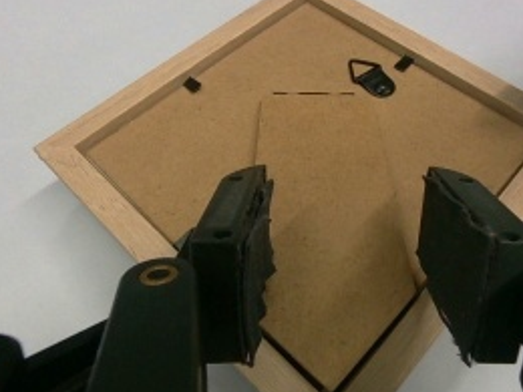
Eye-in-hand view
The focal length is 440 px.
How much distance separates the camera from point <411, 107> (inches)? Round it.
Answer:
5 in.
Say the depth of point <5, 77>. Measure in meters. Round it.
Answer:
0.20 m.
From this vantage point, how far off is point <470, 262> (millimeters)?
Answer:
71 mm.
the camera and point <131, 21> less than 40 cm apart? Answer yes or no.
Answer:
Yes.
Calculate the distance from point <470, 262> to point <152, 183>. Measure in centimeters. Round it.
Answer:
9 cm.
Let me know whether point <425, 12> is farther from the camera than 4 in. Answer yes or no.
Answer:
Yes.
